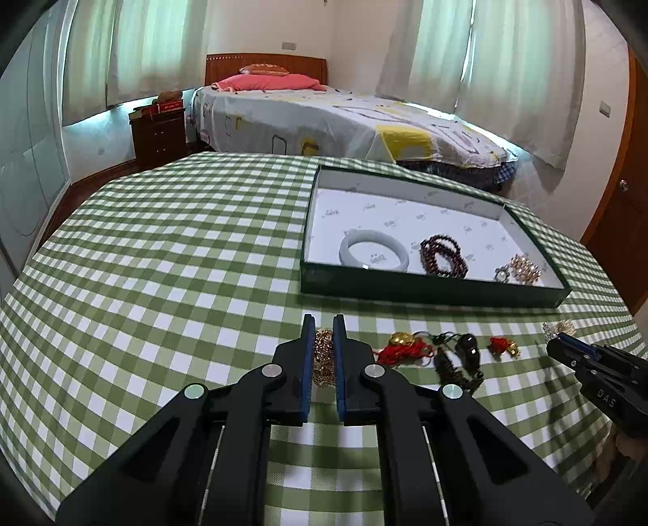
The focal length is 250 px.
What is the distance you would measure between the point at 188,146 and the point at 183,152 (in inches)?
8.26

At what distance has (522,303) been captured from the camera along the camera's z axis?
0.680 ft

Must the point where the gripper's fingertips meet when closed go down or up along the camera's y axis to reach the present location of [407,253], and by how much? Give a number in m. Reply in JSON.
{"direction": "up", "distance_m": 0.043}

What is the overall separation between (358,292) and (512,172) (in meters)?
1.600

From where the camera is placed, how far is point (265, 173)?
0.380 metres

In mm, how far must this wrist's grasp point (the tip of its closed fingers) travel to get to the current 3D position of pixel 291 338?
51

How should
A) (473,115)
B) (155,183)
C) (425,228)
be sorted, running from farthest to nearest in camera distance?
(473,115)
(155,183)
(425,228)

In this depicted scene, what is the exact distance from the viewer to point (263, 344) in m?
0.163

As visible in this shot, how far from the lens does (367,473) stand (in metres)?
0.103

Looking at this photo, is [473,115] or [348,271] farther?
[473,115]

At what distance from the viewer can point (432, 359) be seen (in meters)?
0.166

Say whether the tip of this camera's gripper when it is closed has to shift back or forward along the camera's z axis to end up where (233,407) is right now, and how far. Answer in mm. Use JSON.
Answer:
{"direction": "back", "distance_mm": 74}

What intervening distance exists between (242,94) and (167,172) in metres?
1.170

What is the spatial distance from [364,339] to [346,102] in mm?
1087

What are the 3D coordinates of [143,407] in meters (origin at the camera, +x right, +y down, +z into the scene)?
(-0.117, 0.095, 0.109)

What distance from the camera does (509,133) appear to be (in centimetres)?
112.8

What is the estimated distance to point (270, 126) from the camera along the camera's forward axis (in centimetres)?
79.9

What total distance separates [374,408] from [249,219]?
252 millimetres

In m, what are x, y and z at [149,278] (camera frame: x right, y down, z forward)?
(-0.163, 0.016, 0.191)

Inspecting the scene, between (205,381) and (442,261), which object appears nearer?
(205,381)

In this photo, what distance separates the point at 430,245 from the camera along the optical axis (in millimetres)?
259

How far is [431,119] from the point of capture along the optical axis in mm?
1129

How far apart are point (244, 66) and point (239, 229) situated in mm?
2430

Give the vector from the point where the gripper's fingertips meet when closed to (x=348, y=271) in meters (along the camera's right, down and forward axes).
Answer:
(0.018, -0.028, 0.051)

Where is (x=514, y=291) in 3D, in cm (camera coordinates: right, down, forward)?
(18.7, 3.0, 19.2)

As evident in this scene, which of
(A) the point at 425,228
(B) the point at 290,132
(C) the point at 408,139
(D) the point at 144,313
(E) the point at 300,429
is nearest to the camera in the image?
(E) the point at 300,429

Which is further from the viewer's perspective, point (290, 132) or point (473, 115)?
point (473, 115)
